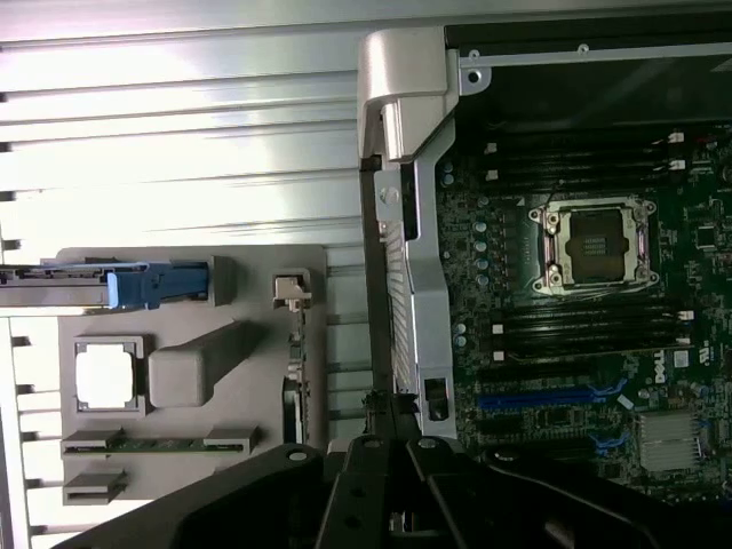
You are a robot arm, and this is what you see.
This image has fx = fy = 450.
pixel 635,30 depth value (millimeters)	202
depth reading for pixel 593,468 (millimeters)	359
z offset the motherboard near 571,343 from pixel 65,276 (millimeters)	137
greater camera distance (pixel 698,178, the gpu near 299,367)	pixel 698,178
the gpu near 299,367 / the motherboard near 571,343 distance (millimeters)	214
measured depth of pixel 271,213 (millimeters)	368
